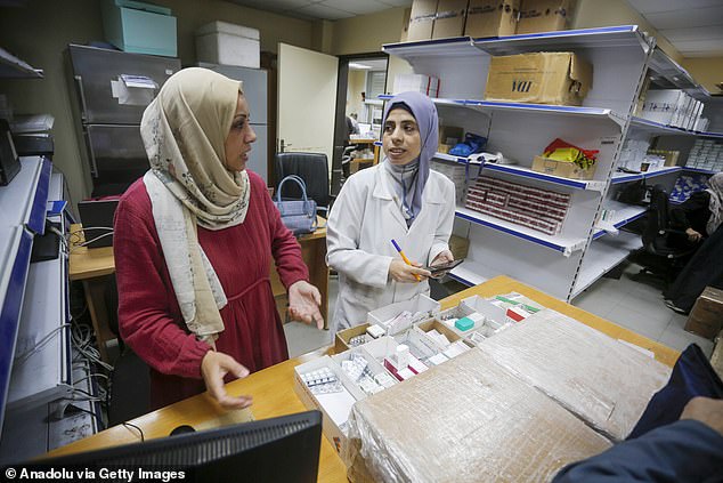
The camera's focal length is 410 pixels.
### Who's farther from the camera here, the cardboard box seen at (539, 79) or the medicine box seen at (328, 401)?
cardboard box

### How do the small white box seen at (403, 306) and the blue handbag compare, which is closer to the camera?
small white box

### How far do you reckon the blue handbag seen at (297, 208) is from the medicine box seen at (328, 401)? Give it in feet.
4

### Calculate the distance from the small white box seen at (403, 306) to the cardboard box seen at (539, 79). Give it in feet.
4

